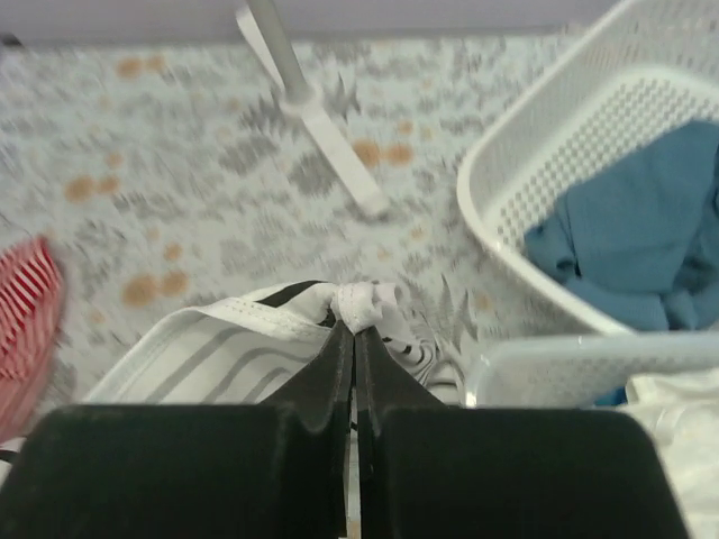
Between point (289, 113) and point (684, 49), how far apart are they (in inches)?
16.86

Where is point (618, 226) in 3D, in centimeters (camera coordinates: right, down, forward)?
(21.5, -4.0, 36.5)

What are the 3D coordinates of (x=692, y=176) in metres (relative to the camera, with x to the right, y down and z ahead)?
(0.269, -0.079, 0.353)

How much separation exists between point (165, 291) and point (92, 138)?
268 millimetres

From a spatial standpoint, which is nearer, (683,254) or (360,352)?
(360,352)

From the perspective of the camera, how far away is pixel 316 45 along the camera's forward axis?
0.58 meters

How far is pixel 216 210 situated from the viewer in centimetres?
50.2

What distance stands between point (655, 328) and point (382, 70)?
0.42m

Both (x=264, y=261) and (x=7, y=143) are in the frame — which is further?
(x=7, y=143)

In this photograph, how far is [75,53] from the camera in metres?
0.66

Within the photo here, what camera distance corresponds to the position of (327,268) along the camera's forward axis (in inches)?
17.82

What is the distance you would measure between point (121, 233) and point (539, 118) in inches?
18.52

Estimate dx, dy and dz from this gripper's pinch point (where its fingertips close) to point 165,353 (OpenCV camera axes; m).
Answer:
(-0.084, 0.015, 0.043)

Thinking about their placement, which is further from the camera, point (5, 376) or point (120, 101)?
point (120, 101)

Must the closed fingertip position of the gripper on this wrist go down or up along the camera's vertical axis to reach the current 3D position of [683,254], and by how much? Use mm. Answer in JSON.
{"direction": "up", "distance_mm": 35}

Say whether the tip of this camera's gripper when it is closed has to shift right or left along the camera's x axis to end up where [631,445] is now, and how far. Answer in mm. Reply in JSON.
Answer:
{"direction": "right", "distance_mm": 22}

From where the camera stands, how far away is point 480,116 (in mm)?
498

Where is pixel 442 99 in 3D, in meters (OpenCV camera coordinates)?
(0.096, -0.205, 0.516)

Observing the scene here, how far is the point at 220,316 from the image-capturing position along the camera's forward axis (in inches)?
6.76

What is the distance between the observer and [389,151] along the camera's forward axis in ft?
1.64

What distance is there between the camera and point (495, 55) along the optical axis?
530 mm

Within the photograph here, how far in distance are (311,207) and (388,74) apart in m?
0.20

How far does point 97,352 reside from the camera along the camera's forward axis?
1.493 ft

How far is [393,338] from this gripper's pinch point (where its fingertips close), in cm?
1.6

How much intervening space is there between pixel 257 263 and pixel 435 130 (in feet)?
0.81

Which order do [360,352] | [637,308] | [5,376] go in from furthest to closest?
[5,376]
[637,308]
[360,352]

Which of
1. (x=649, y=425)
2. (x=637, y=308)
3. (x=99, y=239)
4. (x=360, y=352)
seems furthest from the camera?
(x=99, y=239)
